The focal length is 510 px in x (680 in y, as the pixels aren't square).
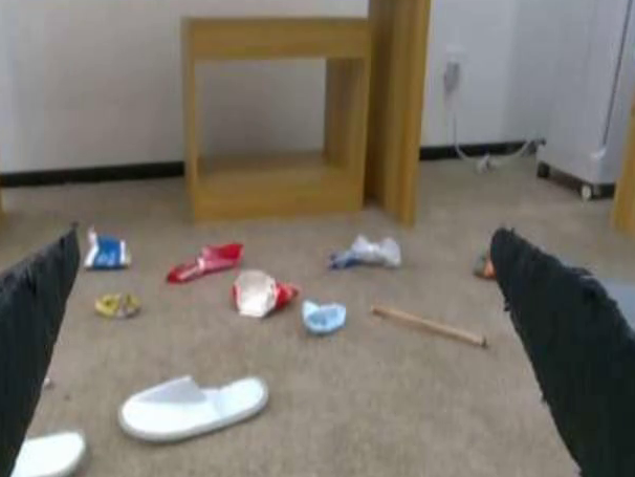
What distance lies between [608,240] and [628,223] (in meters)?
0.09

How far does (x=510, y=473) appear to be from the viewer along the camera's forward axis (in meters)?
0.82

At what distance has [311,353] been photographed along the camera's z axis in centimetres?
104.5

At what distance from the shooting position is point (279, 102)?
6.831 ft

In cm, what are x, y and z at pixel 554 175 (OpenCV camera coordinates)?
(96.0, -19.2, 221.5)

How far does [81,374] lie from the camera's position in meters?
0.92

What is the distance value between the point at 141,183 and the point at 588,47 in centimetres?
169.0

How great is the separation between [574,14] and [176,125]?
1527 millimetres

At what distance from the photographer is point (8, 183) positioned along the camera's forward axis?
70.76 inches

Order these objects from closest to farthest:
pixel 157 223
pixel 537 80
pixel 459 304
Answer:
pixel 459 304, pixel 157 223, pixel 537 80

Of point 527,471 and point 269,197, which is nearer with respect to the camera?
point 527,471

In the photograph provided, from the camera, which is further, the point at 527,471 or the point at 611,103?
the point at 611,103

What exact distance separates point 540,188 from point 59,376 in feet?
6.01

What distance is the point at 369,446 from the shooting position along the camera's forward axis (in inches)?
33.11

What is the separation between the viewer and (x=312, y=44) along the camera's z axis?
159.7 cm

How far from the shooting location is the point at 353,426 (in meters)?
0.88

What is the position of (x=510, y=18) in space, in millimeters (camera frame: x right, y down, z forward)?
(830, -721, 2339)

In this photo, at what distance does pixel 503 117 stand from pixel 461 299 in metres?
1.36

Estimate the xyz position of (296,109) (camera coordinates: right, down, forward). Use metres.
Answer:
(-0.099, -0.403, 2.110)

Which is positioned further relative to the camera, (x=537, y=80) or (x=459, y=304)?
(x=537, y=80)

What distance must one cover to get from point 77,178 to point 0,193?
282 millimetres

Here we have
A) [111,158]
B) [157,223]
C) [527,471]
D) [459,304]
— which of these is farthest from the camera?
[111,158]

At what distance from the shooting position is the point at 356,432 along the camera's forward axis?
86.6cm
